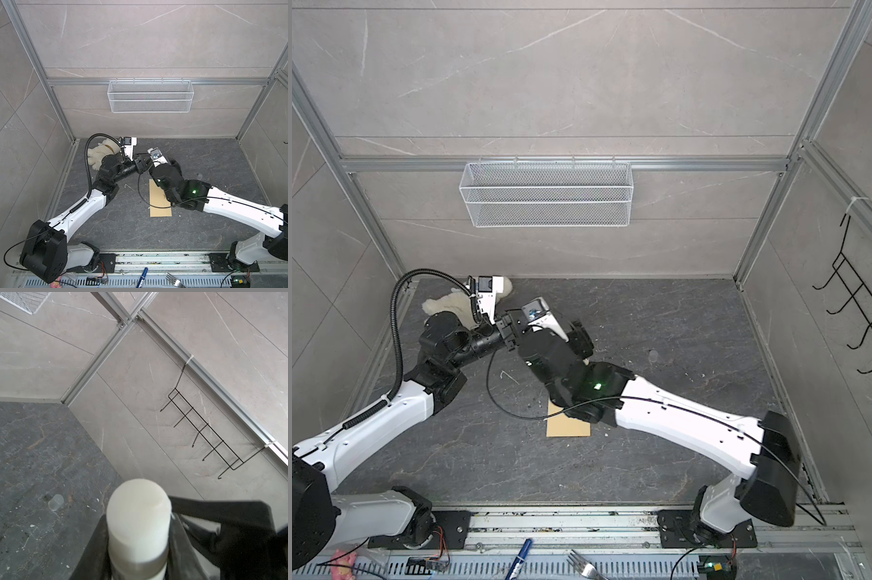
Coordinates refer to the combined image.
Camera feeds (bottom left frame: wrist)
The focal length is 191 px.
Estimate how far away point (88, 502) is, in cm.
53.9
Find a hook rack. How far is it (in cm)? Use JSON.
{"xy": [206, 431], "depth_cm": 69.7}
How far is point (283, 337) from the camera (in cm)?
61.1
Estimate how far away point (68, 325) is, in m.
0.59
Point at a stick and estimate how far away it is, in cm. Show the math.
Pixel: (138, 516)
Edges: (108, 538), (168, 538)
Span in pixels = 168 - 108 = 60 px
Physical span ≈ 2.0 cm
Depth = focal length × physical span / span in pixels = 191 × 2.0 / 60 = 6.4 cm
